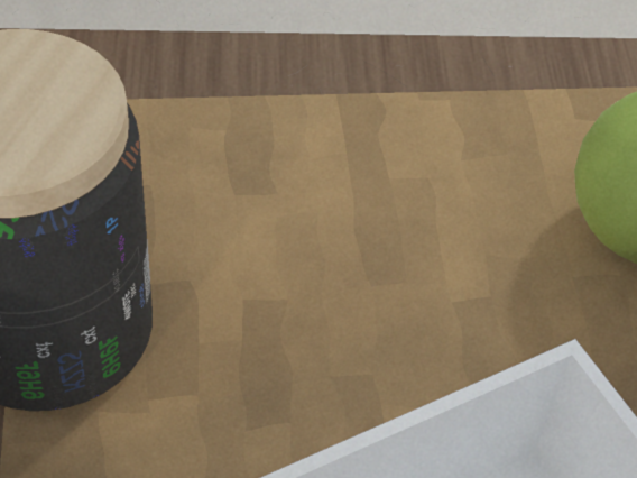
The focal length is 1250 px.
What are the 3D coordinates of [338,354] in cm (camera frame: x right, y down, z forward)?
(0.8, 5.0, 54.2)

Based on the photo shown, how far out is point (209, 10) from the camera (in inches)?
64.91

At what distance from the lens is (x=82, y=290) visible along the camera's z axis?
1.502 feet

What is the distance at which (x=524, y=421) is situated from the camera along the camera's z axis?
483 mm

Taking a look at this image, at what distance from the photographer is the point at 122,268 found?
1.545 ft

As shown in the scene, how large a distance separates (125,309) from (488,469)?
15.8 centimetres

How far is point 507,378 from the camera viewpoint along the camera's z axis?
45.0 cm

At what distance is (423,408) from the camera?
439 mm

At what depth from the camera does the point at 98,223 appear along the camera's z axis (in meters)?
0.44

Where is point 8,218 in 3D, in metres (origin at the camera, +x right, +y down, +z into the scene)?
(-0.105, -0.007, 0.422)

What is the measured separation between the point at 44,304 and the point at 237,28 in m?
1.21

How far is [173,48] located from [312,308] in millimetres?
183

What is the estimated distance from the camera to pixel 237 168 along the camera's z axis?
607 millimetres

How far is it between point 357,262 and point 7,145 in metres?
0.20
